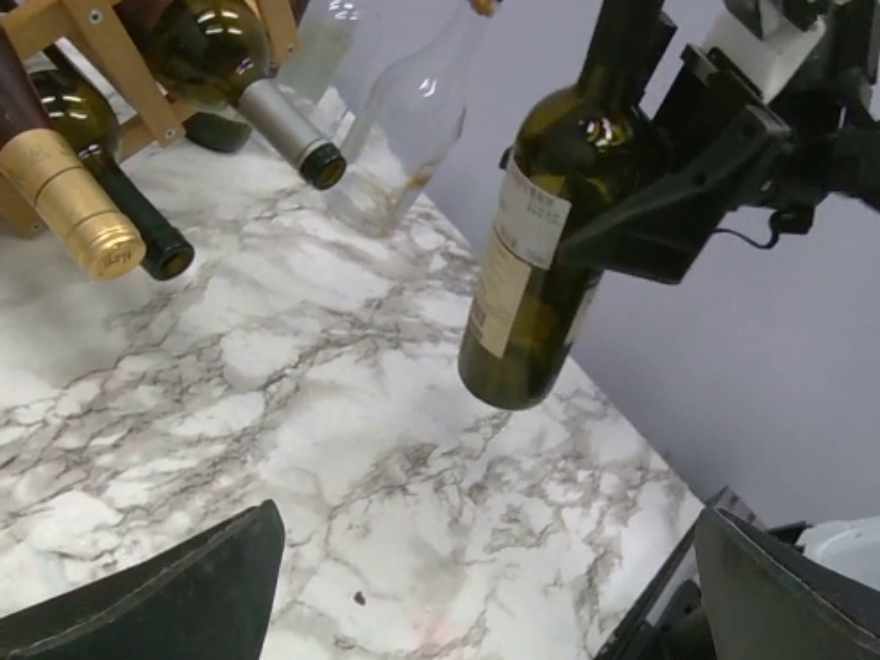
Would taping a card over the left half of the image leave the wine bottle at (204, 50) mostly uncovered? no
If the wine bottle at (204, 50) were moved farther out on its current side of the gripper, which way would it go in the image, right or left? left
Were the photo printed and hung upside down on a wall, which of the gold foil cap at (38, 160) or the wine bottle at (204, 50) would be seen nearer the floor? the wine bottle
